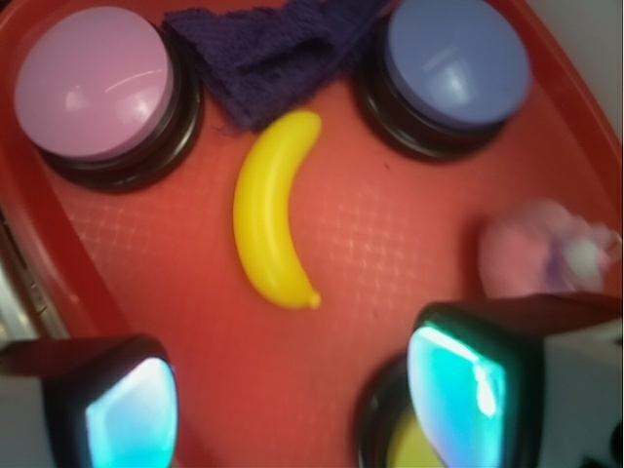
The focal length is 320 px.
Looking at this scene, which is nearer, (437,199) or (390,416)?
(390,416)

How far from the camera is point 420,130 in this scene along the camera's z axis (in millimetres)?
146

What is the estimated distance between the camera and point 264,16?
0.471 ft

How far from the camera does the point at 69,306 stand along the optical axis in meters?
0.134

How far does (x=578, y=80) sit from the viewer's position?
6.41 inches

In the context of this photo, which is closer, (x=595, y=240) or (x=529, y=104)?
(x=595, y=240)

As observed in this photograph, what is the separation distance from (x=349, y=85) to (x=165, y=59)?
90 mm

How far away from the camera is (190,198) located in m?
0.153

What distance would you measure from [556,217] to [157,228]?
0.172 meters

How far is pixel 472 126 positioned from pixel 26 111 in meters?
0.189

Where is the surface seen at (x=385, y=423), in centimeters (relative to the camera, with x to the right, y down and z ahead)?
(3.7, 7.6, 12.9)

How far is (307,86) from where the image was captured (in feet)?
0.488

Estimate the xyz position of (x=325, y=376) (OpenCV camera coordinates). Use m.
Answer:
(0.013, 0.065, 0.149)

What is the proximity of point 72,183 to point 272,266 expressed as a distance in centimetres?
10.5

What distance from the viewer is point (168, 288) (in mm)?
148

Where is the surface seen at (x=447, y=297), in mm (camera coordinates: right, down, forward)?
(75, 29, 158)

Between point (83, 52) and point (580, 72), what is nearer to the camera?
point (83, 52)

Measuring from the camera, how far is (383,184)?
6.34 inches

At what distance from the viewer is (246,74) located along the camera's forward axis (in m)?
0.146

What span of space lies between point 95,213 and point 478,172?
19.4 cm

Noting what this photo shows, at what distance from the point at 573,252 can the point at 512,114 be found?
0.066 meters
